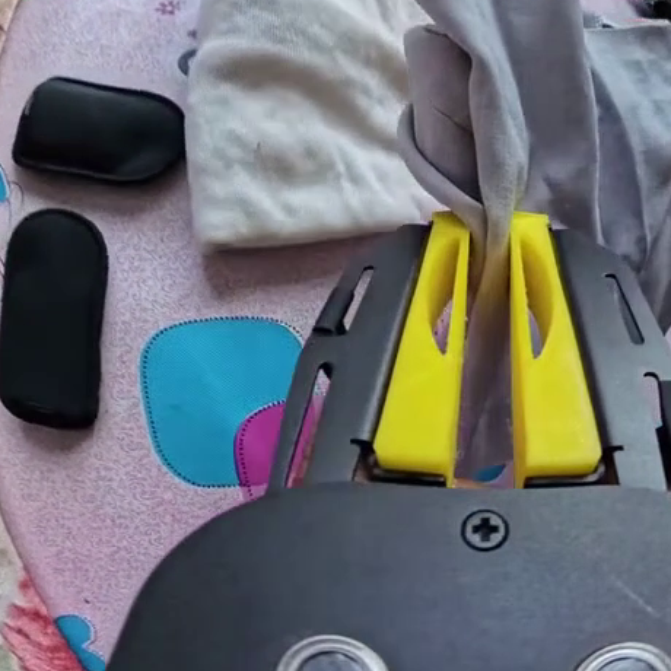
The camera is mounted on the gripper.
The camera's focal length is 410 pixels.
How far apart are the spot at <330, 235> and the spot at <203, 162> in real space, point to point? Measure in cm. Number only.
10.0

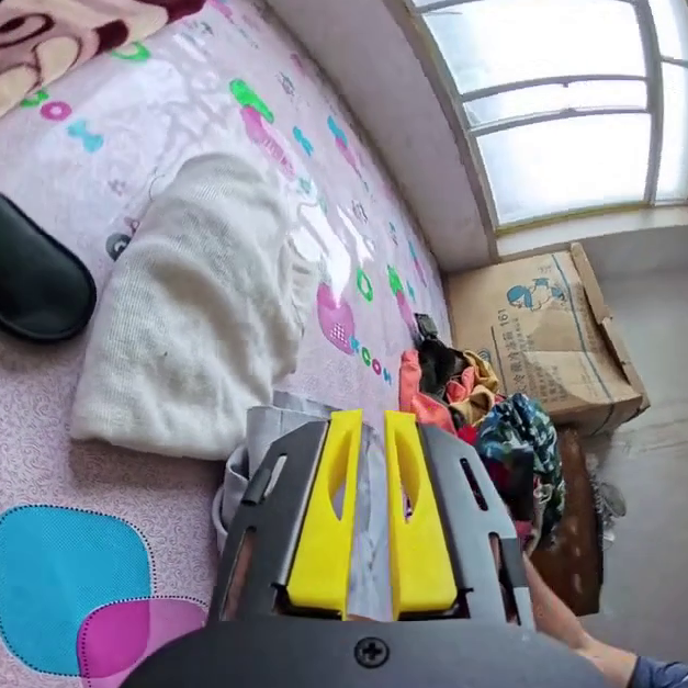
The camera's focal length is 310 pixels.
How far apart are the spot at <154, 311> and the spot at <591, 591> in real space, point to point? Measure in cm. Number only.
171.3

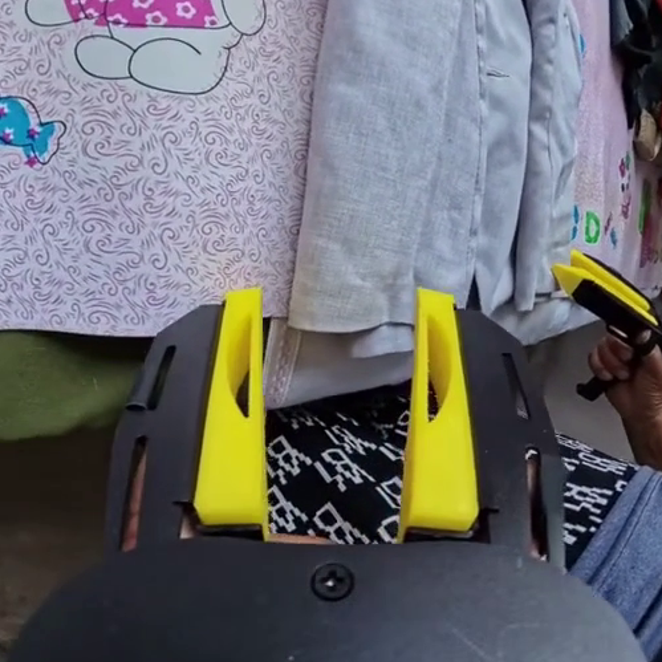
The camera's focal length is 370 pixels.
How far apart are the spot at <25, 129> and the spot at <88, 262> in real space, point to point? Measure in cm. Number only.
5.5

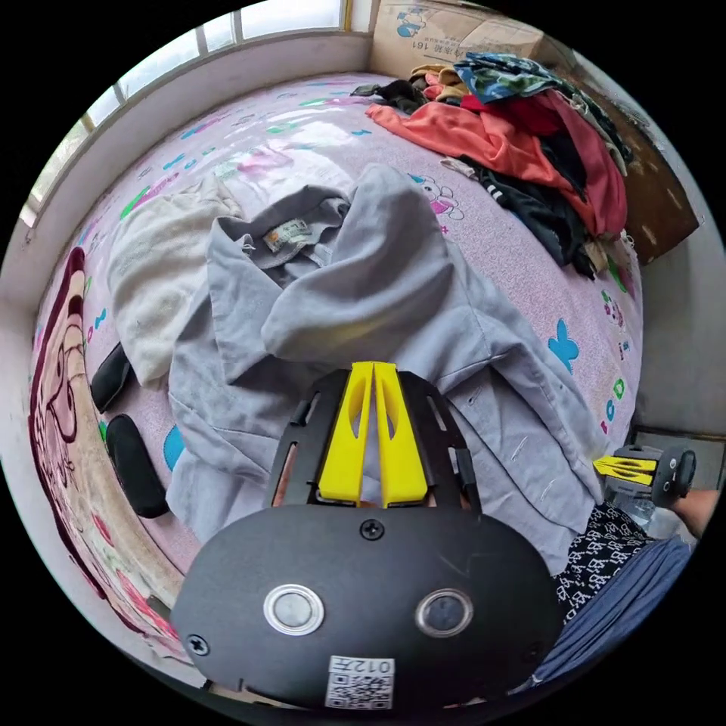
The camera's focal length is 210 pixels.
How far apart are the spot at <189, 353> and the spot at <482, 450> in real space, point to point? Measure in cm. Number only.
28.4

